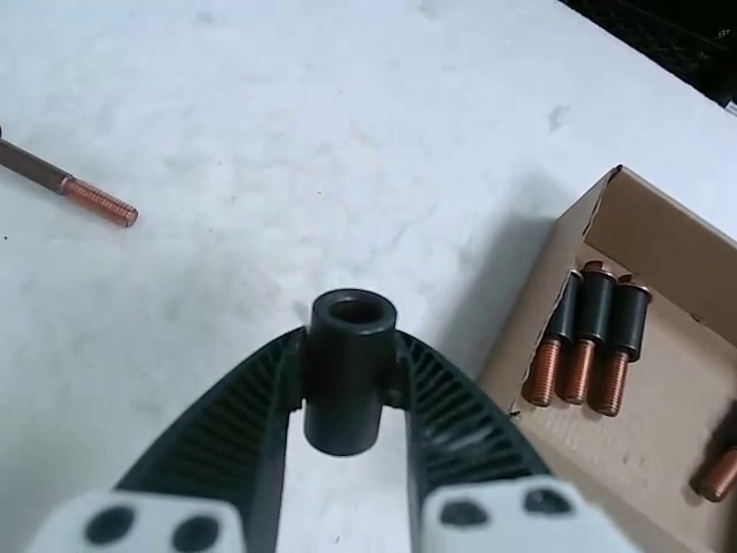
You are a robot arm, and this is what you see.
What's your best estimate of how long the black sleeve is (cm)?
close to 4.1 cm
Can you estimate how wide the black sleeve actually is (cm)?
Roughly 2.6 cm.
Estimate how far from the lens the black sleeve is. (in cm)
It's 11.9 cm away.
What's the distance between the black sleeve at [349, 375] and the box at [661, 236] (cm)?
Approximately 20.7 cm.
